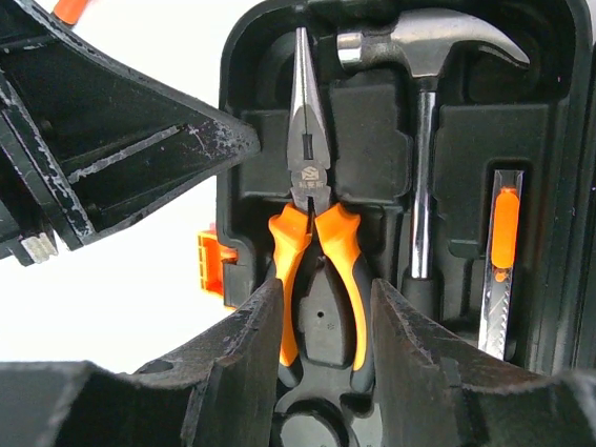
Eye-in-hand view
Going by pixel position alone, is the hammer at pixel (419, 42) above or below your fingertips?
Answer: Above.
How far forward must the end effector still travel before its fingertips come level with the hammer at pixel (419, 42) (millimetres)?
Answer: About 74 millimetres.
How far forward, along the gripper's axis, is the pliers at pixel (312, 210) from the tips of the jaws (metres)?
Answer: About 0.044 metres.
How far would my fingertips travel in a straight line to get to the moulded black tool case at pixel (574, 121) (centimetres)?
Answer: About 10.2 centimetres.
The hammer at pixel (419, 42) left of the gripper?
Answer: No.
